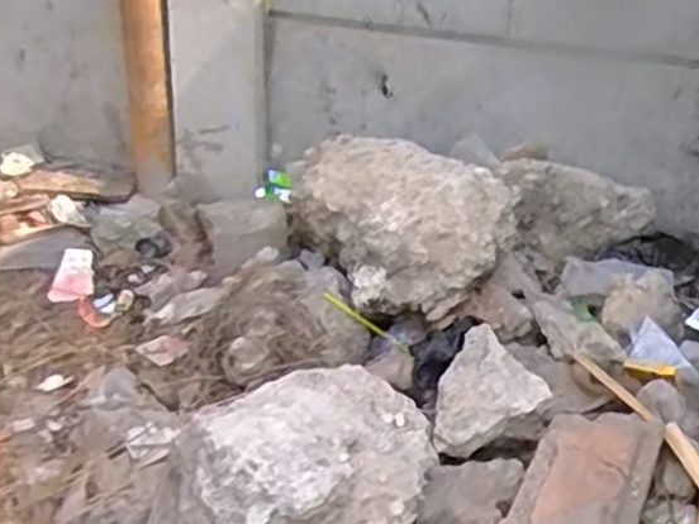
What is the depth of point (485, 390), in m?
1.158
